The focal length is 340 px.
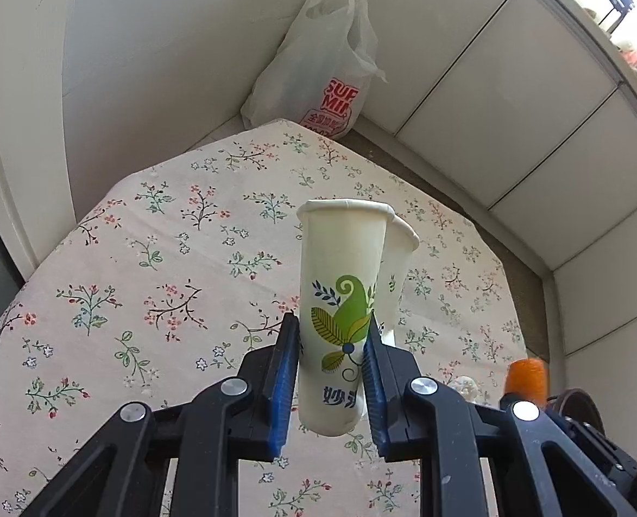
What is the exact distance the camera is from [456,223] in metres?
0.53

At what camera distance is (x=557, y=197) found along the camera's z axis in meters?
0.87

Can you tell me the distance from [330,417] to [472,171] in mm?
1026

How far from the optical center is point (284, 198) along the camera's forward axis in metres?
0.38

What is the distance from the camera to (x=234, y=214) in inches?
13.30

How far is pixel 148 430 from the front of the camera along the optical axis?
62 mm

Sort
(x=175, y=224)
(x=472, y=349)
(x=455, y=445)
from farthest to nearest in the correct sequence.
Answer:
(x=472, y=349) > (x=175, y=224) > (x=455, y=445)

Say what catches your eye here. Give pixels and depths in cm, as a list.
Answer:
- white paper cup [341,295]: 9.8 cm

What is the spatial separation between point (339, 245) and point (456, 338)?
0.35 m

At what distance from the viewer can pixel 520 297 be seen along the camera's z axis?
1.00 metres

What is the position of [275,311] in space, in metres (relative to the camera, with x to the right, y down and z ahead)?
(-0.040, 0.048, 0.301)

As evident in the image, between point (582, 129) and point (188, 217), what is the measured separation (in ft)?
3.37

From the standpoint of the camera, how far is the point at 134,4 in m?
0.25

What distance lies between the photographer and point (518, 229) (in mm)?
1023

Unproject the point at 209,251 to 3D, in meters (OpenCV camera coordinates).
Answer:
(-0.101, -0.006, 0.302)

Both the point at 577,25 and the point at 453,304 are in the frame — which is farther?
the point at 577,25

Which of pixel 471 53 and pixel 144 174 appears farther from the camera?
pixel 471 53

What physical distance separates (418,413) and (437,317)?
0.34 m
